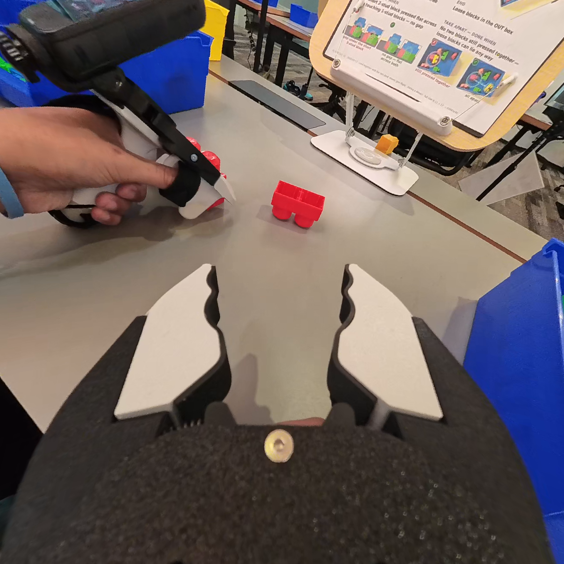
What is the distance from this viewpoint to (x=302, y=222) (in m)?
0.31

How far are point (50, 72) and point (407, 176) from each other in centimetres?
57.0

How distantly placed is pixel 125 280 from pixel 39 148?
0.10 metres

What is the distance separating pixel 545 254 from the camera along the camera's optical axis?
0.24 meters

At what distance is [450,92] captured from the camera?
13.50 inches

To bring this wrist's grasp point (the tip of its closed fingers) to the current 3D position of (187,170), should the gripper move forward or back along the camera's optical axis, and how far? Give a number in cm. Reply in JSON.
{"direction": "forward", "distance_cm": 7.1}

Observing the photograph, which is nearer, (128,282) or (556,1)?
(128,282)

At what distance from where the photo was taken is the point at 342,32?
0.38 meters

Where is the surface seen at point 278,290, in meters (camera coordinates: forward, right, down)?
(0.249, -0.004, 0.009)

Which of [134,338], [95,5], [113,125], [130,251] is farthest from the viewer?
[130,251]

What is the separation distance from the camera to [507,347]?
0.666 ft

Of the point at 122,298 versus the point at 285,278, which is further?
the point at 285,278

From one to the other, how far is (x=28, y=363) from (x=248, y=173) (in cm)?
33.0

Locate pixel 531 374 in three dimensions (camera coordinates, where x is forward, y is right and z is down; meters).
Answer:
(0.159, 0.168, 0.062)

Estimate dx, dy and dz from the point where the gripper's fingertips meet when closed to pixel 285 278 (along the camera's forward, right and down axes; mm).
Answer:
(118, 4, 5)

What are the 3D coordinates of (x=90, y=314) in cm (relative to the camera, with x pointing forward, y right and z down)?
(18.6, -15.1, 2.6)

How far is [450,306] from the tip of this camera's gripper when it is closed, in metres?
0.27

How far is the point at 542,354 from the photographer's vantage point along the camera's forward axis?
0.16m

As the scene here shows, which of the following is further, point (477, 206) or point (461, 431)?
point (477, 206)

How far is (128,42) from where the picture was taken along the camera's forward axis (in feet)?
0.51

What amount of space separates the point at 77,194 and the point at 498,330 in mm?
402

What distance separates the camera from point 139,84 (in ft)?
1.12

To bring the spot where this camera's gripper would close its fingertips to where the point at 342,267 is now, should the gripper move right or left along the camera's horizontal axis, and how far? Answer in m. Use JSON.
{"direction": "right", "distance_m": 0.076}

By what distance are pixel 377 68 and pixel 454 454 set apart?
501 millimetres

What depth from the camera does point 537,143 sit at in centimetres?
134.1

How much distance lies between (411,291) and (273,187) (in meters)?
0.25

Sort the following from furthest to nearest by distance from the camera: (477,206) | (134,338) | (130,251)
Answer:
1. (477,206)
2. (130,251)
3. (134,338)
